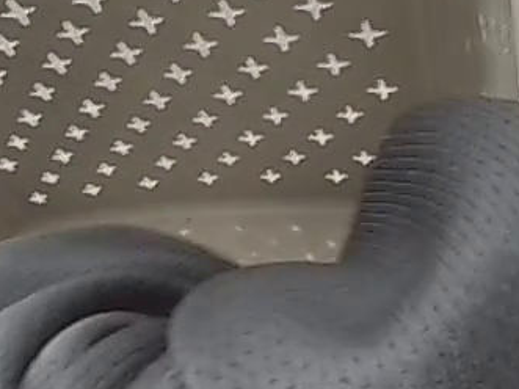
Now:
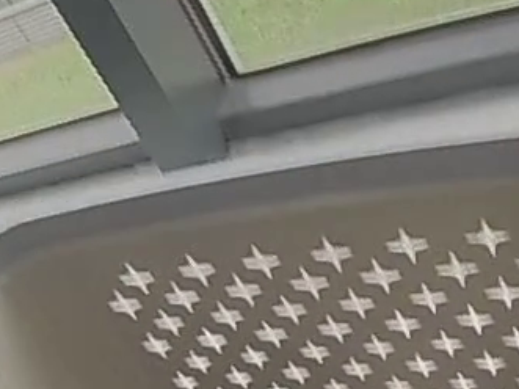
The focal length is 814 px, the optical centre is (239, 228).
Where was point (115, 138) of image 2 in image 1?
out of view
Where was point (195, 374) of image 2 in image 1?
out of view
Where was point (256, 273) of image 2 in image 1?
out of view
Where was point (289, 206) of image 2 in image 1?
out of view
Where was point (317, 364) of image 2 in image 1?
out of view
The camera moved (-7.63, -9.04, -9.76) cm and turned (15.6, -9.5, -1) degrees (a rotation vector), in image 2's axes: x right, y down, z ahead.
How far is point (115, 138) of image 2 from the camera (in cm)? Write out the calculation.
Same point in image 1: out of view, so can't triangulate
Depth by eye ≈ 115.9 cm
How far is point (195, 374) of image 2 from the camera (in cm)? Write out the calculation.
Same point in image 1: out of view, so can't triangulate
Depth by eye ≈ 53.6 cm
